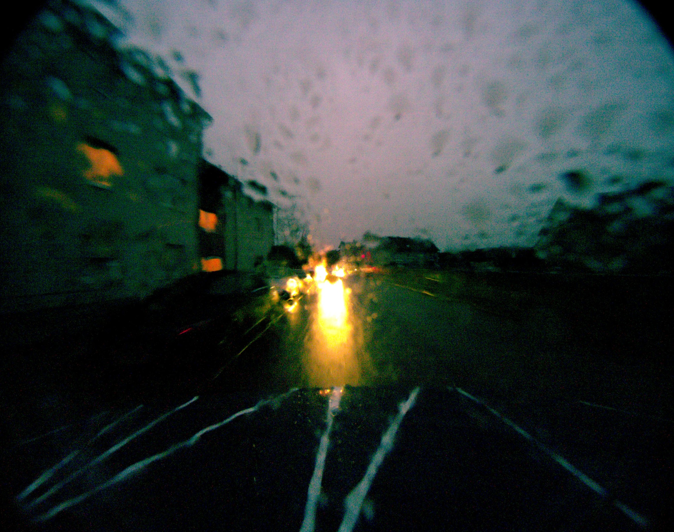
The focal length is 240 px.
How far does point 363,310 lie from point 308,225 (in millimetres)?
9597

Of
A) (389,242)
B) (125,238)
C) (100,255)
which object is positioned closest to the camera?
(100,255)

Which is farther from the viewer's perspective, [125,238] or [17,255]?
[125,238]

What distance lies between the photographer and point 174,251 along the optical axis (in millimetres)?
9496

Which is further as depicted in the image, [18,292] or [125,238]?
[125,238]

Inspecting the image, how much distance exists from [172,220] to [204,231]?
2764 millimetres

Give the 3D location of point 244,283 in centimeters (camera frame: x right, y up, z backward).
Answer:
(-215, -33, -541)

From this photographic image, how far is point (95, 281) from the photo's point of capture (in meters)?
6.81

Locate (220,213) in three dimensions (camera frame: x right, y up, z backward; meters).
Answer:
(-6.41, 3.01, -12.90)

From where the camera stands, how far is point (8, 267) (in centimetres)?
508

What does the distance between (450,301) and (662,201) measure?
129 ft

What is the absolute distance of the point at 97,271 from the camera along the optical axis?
6.87 meters

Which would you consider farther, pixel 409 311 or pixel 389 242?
pixel 389 242

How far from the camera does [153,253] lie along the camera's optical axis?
331 inches

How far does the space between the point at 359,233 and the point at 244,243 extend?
937 inches

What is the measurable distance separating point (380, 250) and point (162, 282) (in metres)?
66.8

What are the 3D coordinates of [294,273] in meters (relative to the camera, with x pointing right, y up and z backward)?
(-2.57, -0.27, -13.85)

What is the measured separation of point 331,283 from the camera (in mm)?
23317

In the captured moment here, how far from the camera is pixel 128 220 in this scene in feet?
24.7

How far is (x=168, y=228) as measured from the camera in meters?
9.01

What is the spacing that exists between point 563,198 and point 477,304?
125 feet

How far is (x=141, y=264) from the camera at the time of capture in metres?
7.94

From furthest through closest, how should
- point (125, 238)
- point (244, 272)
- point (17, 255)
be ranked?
point (244, 272) → point (125, 238) → point (17, 255)
